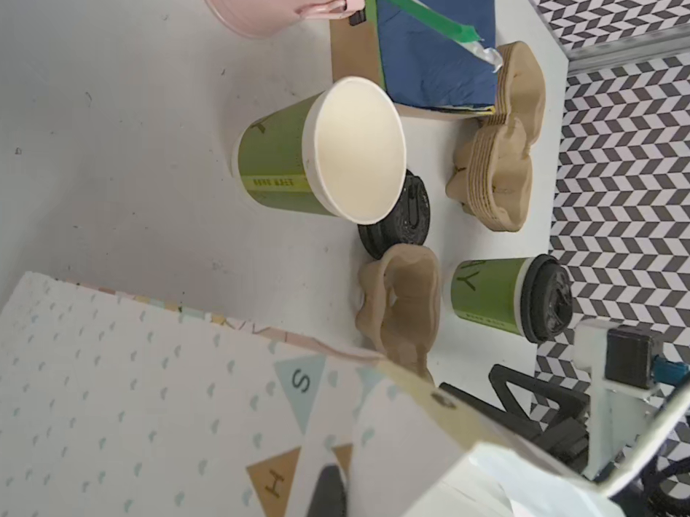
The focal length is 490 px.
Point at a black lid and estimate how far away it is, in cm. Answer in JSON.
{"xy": [406, 221], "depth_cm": 49.9}
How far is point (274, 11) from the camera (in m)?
0.339
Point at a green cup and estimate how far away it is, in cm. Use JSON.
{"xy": [323, 155], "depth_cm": 31.2}
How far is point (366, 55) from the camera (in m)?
0.435
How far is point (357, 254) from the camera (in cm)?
49.5
